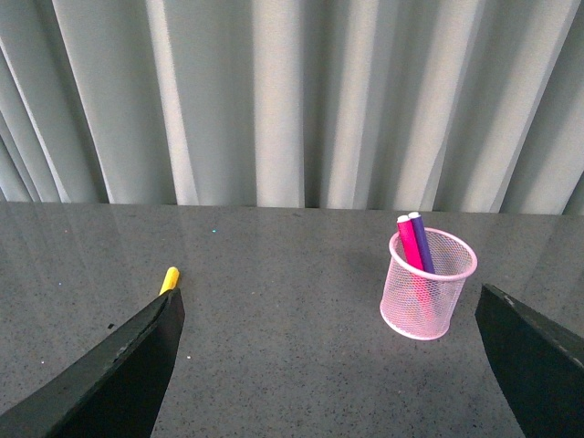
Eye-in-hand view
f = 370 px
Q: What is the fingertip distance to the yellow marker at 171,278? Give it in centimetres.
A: Estimated at 40.3cm.
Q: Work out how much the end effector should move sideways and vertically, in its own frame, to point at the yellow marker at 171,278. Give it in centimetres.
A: Move 16.3cm to the left and 22.4cm down.
